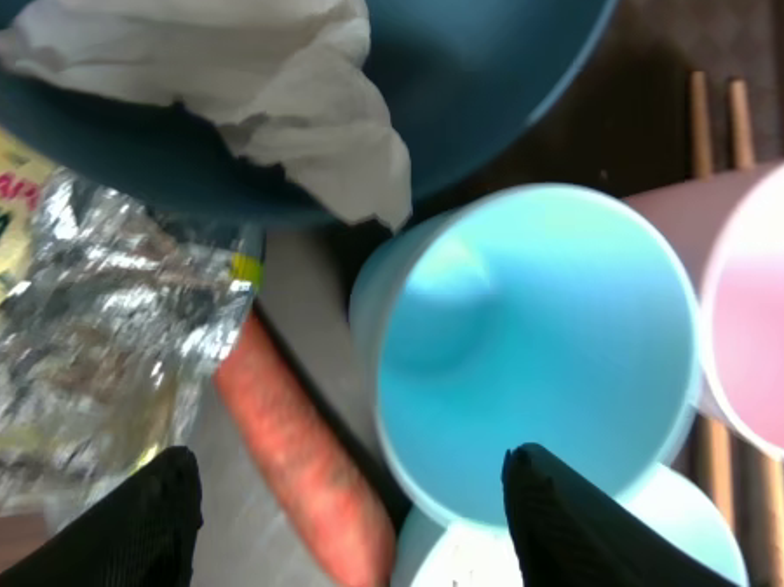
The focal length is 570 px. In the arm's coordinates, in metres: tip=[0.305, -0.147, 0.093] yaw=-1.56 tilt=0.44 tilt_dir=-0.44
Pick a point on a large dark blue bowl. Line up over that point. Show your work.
Large dark blue bowl: at (486, 23)
Going straight down, the gripper lands at: (291, 353)
Offset right in the picture ~ 0.057 m
Offset up in the picture ~ 0.107 m
Picture right, in the arm's axes = (cos(yaw), sin(yaw)) = (cos(-1.56), sin(-1.56)) = (0.011, -1.000)
Picture up, in the arm's axes = (-sin(yaw), cos(yaw)) = (1.000, 0.011)
Move = offset right * picture right + offset up * picture up = 0.057 * (0.011, -1.000) + 0.107 * (1.000, 0.011) = (0.108, -0.056) m
Target = tip + move = (0.305, -0.147) + (0.108, -0.056) = (0.413, -0.203) m
Length of the move = sqrt(0.108**2 + (-0.056)**2) = 0.122 m
Lined up before moving (within 0.02 m)? 0.122 >= 0.02, so no
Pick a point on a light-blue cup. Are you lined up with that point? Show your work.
Light-blue cup: at (521, 302)
Going straight down, the gripper lands at: (291, 353)
Offset right in the picture ~ 0.072 m
Offset up in the picture ~ 0.020 m
Picture right, in the arm's axes = (cos(yaw), sin(yaw)) = (cos(-1.56), sin(-1.56)) = (0.011, -1.000)
Picture up, in the arm's axes = (-sin(yaw), cos(yaw)) = (1.000, 0.011)
Move = offset right * picture right + offset up * picture up = 0.072 * (0.011, -1.000) + 0.020 * (1.000, 0.011) = (0.021, -0.072) m
Target = tip + move = (0.305, -0.147) + (0.021, -0.072) = (0.326, -0.219) m
Length of the move = sqrt(0.021**2 + (-0.072)**2) = 0.075 m
Lined up (within 0.02 m)? 0.075 >= 0.02, so no
